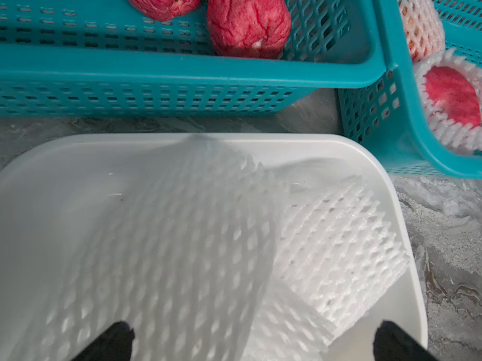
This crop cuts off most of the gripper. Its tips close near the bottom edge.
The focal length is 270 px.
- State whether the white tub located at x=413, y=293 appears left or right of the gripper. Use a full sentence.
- In this image, the white tub located at x=413, y=293 sits on the gripper's right.
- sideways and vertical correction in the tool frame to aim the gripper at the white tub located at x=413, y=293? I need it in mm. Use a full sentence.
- In the end effector's frame, pointing the fingers straight at the white tub located at x=413, y=293 calls for a shift of 104 millimetres to the right and 49 millimetres down.
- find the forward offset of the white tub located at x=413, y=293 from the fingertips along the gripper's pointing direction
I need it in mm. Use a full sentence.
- For the fingertips to be even with the white tub located at x=413, y=293, the arm must advance 65 millimetres.
